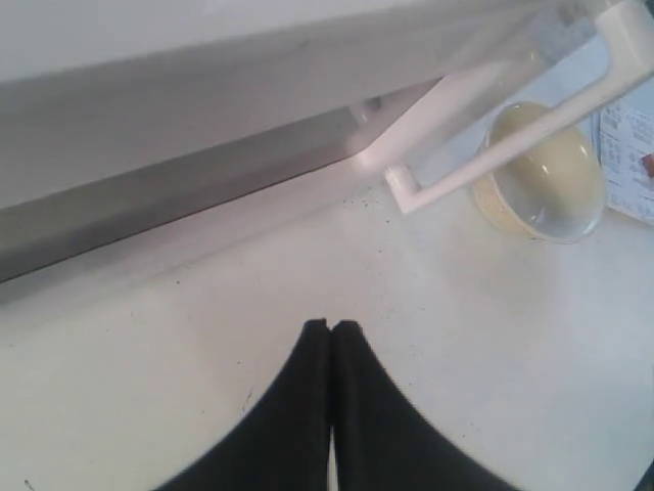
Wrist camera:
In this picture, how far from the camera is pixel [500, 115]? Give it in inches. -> 16.5 inches
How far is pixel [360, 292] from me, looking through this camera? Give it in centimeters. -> 38.5 centimeters
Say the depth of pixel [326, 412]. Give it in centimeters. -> 8.5 centimeters
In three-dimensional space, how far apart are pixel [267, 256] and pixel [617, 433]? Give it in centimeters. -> 32.8 centimeters
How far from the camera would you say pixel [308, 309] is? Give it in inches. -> 14.4 inches
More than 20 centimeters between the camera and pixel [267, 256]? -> Yes
